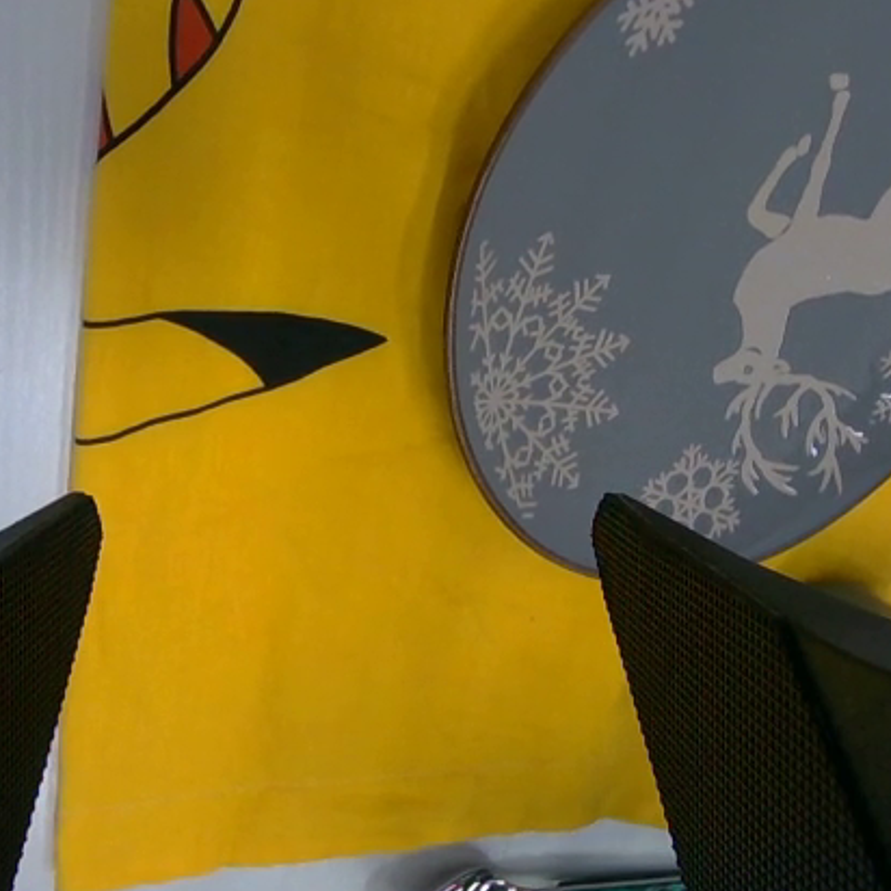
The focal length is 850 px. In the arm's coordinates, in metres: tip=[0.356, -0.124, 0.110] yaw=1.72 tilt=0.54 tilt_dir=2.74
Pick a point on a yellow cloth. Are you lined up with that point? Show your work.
Yellow cloth: at (334, 667)
Going straight down, the gripper lands at: (246, 348)
Error right in the picture: about 0.024 m
Error up in the picture: about -0.121 m
Picture right, in the arm's axes = (cos(yaw), sin(yaw)) = (cos(1.72), sin(1.72)) = (-0.149, 0.989)
Picture up, in the arm's axes = (-sin(yaw), cos(yaw)) = (-0.989, -0.149)
Move = error right * picture right + error up * picture up = 0.024 * (-0.149, 0.989) + (-0.121) * (-0.989, -0.149) = (0.116, 0.042) m
Target = tip + move = (0.356, -0.124) + (0.116, 0.042) = (0.472, -0.082) m
Length of the move = sqrt(0.116^2 + 0.042^2) = 0.123 m
Lined up (within 0.02 m)? 0.123 >= 0.02, so no
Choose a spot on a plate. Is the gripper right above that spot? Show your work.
Plate: at (753, 241)
Going straight down, the gripper lands at: (246, 348)
Error right in the picture: about 0.157 m
Error up in the picture: about 0.020 m
Picture right, in the arm's axes = (cos(yaw), sin(yaw)) = (cos(1.72), sin(1.72)) = (-0.149, 0.989)
Picture up, in the arm's axes = (-sin(yaw), cos(yaw)) = (-0.989, -0.149)
Move = error right * picture right + error up * picture up = 0.157 * (-0.149, 0.989) + 0.020 * (-0.989, -0.149) = (-0.043, 0.152) m
Target = tip + move = (0.356, -0.124) + (-0.043, 0.152) = (0.313, 0.028) m
Length of the move = sqrt((-0.043)^2 + 0.152^2) = 0.158 m
Lined up (within 0.02 m)? 0.158 >= 0.02, so no
